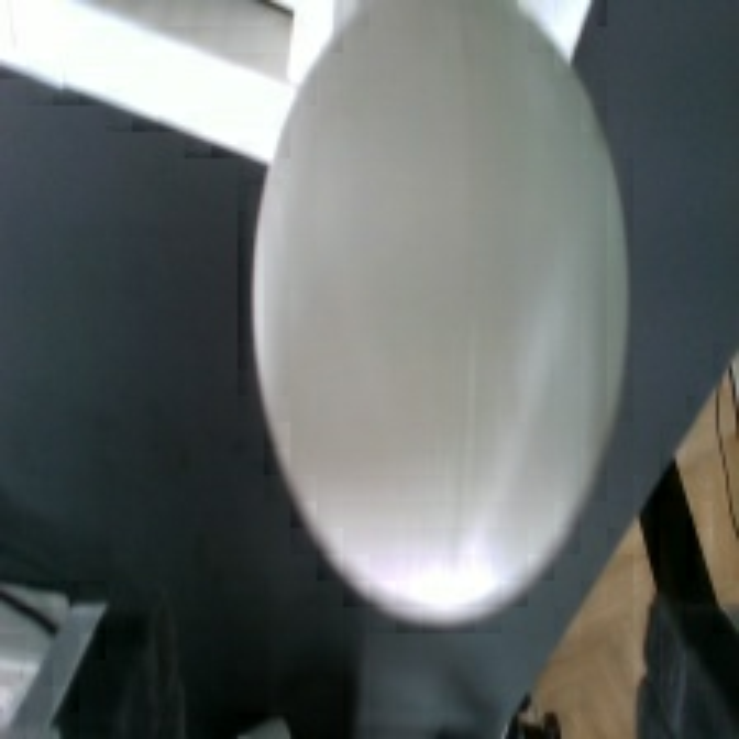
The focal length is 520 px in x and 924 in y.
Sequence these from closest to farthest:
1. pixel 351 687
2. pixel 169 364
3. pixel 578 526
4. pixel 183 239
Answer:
pixel 183 239
pixel 169 364
pixel 578 526
pixel 351 687

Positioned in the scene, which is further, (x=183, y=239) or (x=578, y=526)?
(x=578, y=526)

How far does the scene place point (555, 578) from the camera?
0.38 meters

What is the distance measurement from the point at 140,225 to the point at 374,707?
1.042ft

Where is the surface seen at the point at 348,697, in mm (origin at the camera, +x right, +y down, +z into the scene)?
(-23, 162, 450)

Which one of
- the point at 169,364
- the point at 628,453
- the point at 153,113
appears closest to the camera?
the point at 153,113

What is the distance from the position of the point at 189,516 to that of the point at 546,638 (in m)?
0.27

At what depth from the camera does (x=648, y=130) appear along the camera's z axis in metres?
0.23

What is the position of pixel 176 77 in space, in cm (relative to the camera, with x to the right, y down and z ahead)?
(-6.8, -5.5, 18.0)

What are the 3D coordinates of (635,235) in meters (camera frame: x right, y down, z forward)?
(0.125, -0.034, 0.250)

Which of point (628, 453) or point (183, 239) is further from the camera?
point (628, 453)

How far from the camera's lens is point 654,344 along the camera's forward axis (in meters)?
0.28

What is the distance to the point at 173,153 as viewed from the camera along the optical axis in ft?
0.75

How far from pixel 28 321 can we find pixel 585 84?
10.80 inches

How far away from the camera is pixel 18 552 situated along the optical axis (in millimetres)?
350

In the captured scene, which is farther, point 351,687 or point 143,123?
point 351,687

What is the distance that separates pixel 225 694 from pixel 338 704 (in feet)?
0.31

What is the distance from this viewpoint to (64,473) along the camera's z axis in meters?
0.32

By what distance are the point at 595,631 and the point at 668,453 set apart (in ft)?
5.34

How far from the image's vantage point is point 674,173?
23.6 centimetres

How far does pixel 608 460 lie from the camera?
321mm

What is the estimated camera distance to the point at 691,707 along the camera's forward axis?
7.3 centimetres
